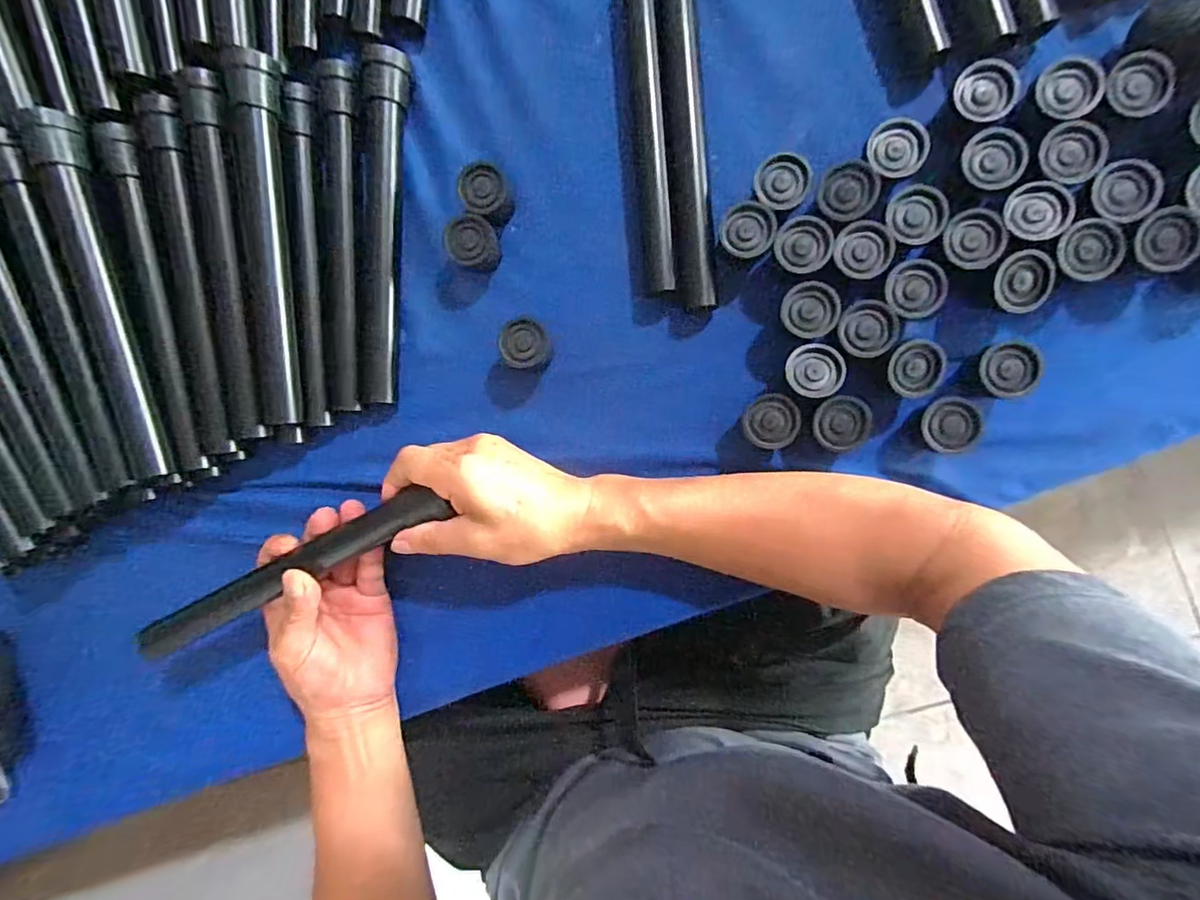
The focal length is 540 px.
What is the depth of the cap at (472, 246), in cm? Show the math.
Endpoints: (472, 213), (472, 270)
Physical size: about 4.1 cm
Apparent size = 270 - 213 = 57 px
Distance = focal length * physical size / apparent size = 540 * 4.1 / 57 = 38.8 cm
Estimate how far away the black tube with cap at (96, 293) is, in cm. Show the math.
Endpoints: (43, 106), (151, 480)
Physical size: about 26.6 cm
Apparent size = sqrt((151 - 43)^2 + (480 - 106)^2) = 389 px
Distance = focal length * physical size / apparent size = 540 * 26.6 / 389 = 36.9 cm
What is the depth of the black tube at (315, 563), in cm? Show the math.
Endpoints: (137, 644), (441, 497)
Physical size: about 22.9 cm
Apparent size = sqrt((441 - 137)^2 + (644 - 497)^2) = 338 px
Distance = focal length * physical size / apparent size = 540 * 22.9 / 338 = 36.6 cm
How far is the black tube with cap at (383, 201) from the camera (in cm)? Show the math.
Endpoints: (385, 45), (385, 403)
Physical size: about 26.4 cm
Apparent size = 403 - 45 = 358 px
Distance = focal length * physical size / apparent size = 540 * 26.4 / 358 = 39.8 cm
